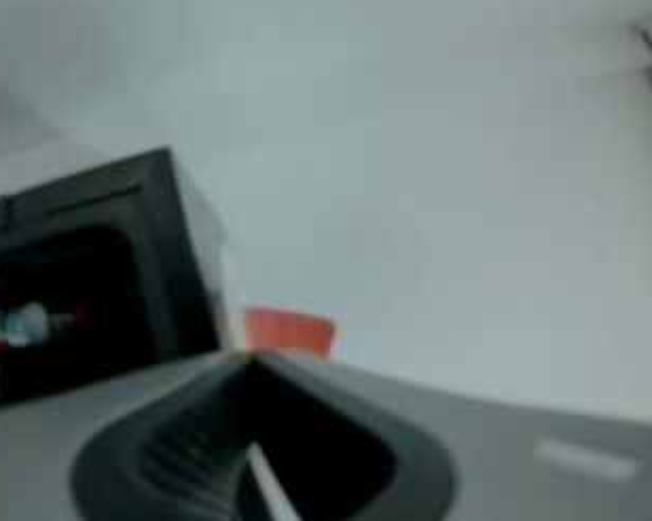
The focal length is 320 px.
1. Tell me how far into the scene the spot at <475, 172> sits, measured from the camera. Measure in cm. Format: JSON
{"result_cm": 67.8}
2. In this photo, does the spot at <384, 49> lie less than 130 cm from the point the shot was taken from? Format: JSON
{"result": true}
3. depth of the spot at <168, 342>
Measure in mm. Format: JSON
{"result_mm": 156}
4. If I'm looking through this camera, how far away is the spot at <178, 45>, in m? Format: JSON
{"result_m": 0.372}
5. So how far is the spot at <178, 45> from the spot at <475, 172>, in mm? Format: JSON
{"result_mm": 640}
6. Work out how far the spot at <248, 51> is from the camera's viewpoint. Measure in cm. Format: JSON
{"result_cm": 45.0}
